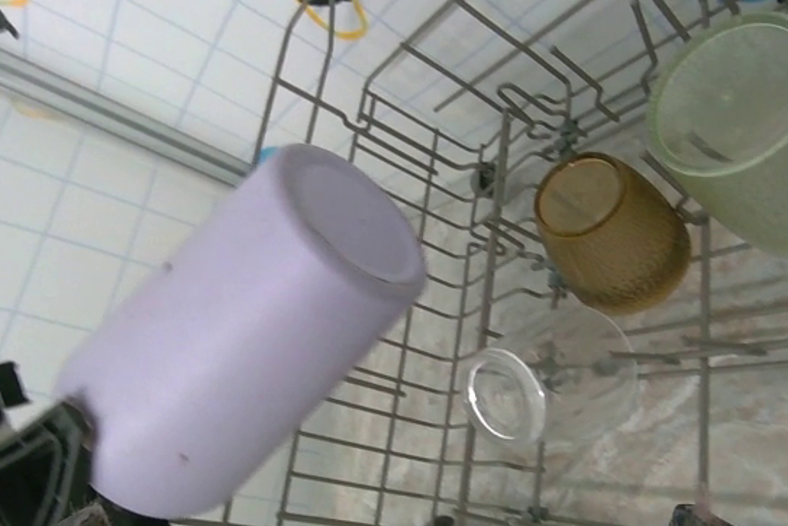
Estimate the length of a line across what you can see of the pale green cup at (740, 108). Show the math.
True span ≈ 8.7 cm
Opposite edges: (740, 16), (740, 236)
Span in the image = 236 − 16 = 220 px
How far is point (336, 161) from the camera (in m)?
0.18
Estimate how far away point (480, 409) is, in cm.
32.5
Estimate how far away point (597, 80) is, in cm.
45.4
